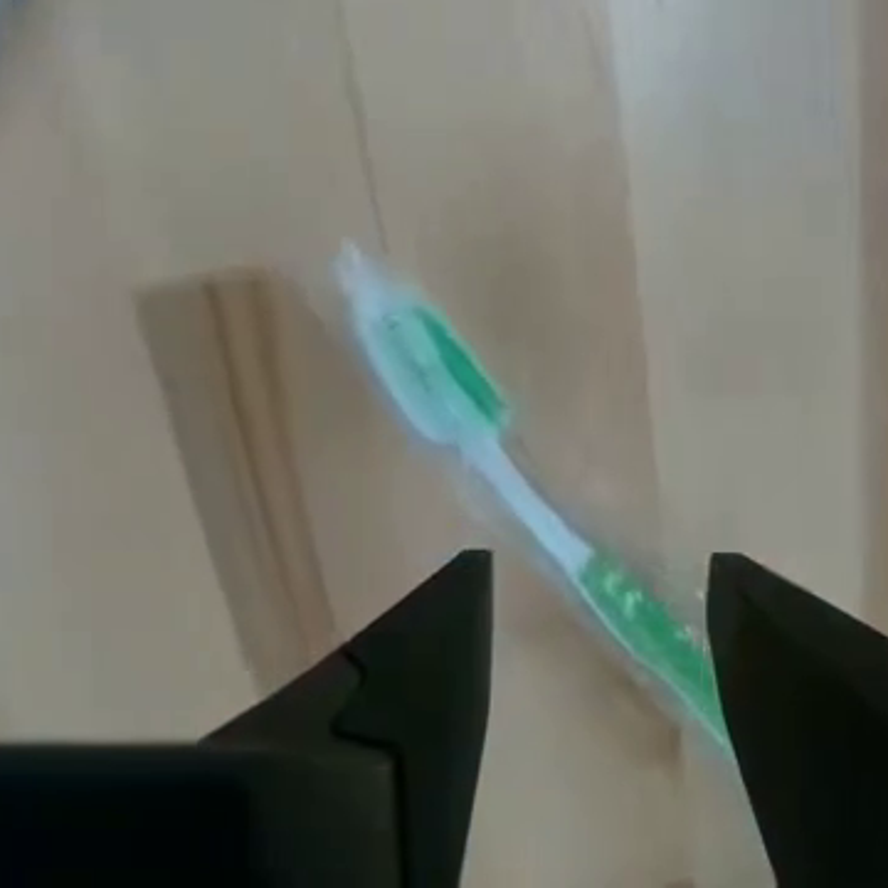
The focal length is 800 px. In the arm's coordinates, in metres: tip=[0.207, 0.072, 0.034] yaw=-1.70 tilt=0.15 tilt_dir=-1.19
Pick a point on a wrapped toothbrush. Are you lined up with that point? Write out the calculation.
Wrapped toothbrush: pixel (504, 482)
Spot straight below the gripper: (544, 470)
Offset right in the image ≈ -0.008 m
Offset up in the image ≈ -0.002 m
Image right, in the arm's axes = (cos(yaw), sin(yaw)) = (cos(-1.70), sin(-1.70)) = (-0.129, -0.992)
Image up, in the arm's axes = (-sin(yaw), cos(yaw)) = (0.992, -0.129)
Move = offset right * image right + offset up * image up = -0.008 * (-0.129, -0.992) + (-0.002) * (0.992, -0.129) = (-0.001, 0.008) m
Target = tip + move = (0.207, 0.072) + (-0.001, 0.008) = (0.206, 0.080) m
Length of the move = sqrt((-0.001)^2 + 0.008^2) = 0.008 m
Lined up (within 0.02 m)? 0.008 < 0.02, so yes
